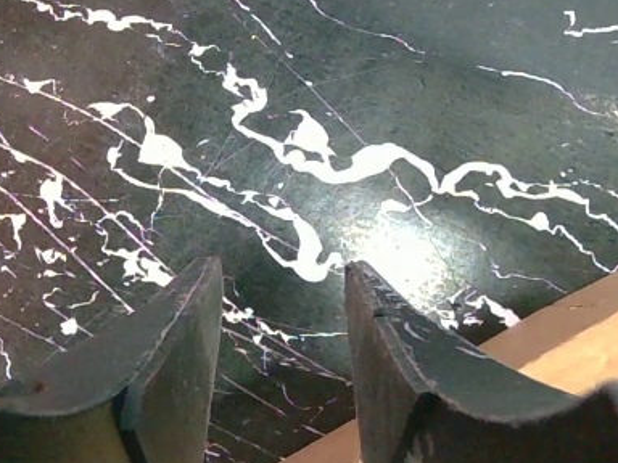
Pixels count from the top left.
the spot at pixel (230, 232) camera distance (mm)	254
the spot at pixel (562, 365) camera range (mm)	160
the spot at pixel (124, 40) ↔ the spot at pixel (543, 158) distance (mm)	180
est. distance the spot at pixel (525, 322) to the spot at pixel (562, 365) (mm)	78
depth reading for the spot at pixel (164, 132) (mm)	257
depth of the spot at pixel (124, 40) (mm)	260
